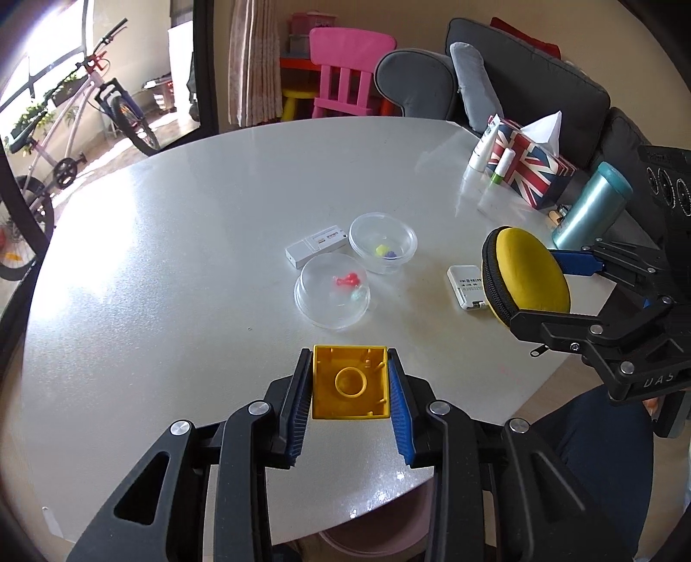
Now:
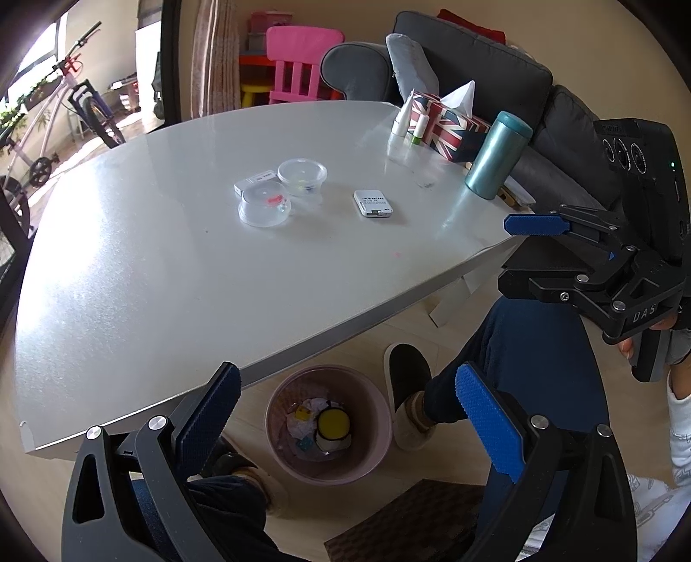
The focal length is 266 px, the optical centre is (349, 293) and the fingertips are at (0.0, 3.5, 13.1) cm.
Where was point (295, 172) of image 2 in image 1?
[373, 238]
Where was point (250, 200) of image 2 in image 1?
[311, 280]
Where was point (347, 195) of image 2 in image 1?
[437, 271]
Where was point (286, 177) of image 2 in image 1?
[362, 248]
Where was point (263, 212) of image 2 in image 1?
[331, 302]
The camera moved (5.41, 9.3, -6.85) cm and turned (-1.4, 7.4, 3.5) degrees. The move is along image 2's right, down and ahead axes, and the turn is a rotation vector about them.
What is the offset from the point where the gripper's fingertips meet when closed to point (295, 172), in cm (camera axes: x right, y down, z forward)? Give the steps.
Match in image 1: (373, 238)
Lens distortion: too large to triangulate
Depth ≈ 30.0 cm
Right of the camera ≈ -6.7 cm
Down from the camera ≈ -14.9 cm
Offset = (right, down, depth) − fingertips = (-6.7, -14.9, 30.0) − (0.0, 3.5, 13.1) = (-6.7, -18.4, 16.9) cm
Between the fingers? no
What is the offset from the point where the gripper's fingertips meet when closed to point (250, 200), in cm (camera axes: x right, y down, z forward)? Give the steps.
Match in image 1: (311, 280)
Lens distortion: too large to triangulate
Depth ≈ 27.3 cm
Right of the camera ≈ -11.1 cm
Down from the camera ≈ -10.5 cm
Offset = (right, down, depth) − fingertips = (-11.1, -10.5, 27.3) − (0.0, 3.5, 13.1) = (-11.1, -14.0, 14.2) cm
Between the fingers? no
